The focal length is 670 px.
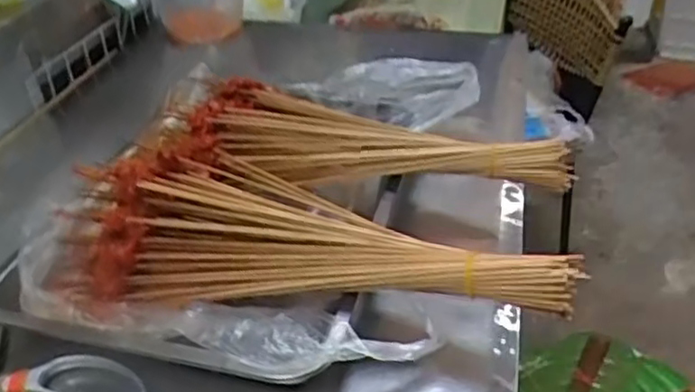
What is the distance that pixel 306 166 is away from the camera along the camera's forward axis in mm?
629

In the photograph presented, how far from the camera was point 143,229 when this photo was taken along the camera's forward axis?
1.723 feet

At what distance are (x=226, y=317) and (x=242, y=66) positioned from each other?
75.7cm

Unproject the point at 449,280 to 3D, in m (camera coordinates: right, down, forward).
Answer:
(0.071, 0.059, 0.467)

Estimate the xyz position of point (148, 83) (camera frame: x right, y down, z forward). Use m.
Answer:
(-0.320, -0.181, 1.073)

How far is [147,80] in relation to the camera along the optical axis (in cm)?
107.1

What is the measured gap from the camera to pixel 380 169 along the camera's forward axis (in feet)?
2.029

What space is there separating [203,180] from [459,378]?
0.259 metres

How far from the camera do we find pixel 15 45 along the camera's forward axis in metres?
0.786

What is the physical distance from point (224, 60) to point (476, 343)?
30.40 inches

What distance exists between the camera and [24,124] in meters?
0.843

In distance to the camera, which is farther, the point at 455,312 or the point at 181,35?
the point at 181,35

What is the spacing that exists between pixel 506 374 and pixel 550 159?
0.616 feet

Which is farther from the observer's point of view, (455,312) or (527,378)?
(527,378)

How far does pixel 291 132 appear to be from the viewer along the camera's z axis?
2.131 feet

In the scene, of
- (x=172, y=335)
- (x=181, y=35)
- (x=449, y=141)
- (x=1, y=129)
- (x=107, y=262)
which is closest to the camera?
(x=172, y=335)

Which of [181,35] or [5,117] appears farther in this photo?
[181,35]

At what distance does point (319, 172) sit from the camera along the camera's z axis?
24.97 inches

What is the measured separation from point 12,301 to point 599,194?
1815 millimetres

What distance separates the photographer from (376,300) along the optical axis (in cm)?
55.2

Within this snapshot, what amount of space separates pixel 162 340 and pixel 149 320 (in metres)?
0.031

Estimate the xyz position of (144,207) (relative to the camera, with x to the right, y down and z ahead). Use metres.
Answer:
(-0.160, 0.009, 0.527)

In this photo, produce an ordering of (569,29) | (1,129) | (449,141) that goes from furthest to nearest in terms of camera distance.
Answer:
(569,29)
(1,129)
(449,141)
